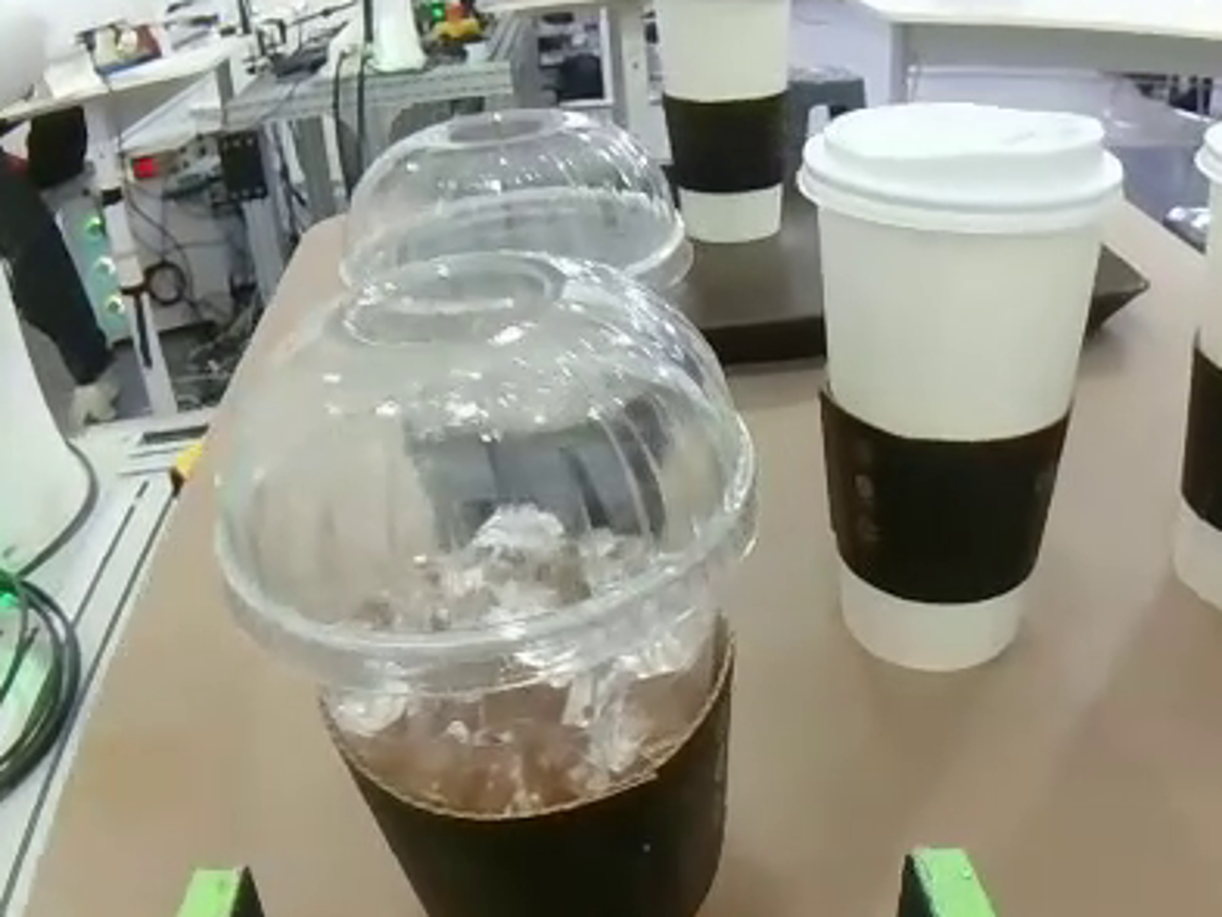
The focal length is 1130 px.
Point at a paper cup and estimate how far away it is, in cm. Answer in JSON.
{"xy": [722, 7], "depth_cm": 58.1}
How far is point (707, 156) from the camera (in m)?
0.642
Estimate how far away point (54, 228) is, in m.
2.337
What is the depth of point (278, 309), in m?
0.659
